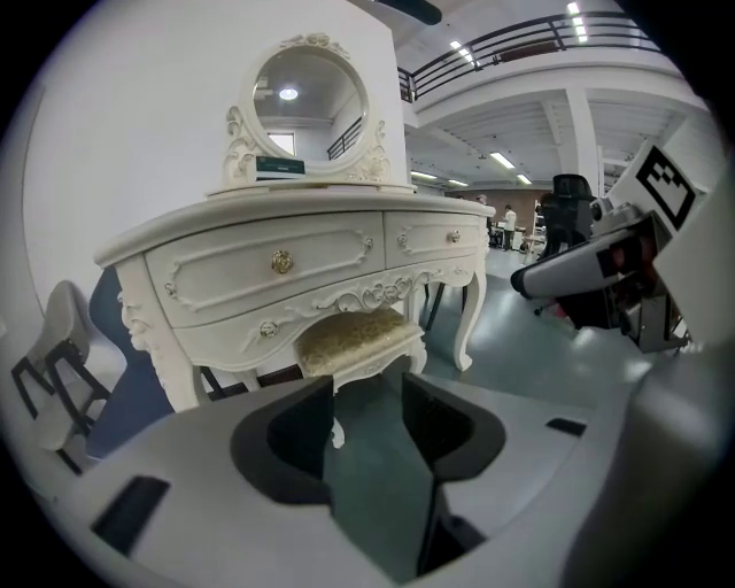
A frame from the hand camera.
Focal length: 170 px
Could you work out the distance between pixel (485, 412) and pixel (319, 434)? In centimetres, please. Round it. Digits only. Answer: 7
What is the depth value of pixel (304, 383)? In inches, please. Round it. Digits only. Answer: 3
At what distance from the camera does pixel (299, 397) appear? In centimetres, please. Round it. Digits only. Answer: 6
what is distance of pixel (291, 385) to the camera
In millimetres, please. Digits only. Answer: 74
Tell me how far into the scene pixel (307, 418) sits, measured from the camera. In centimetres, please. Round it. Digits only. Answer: 6
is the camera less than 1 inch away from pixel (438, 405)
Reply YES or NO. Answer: NO
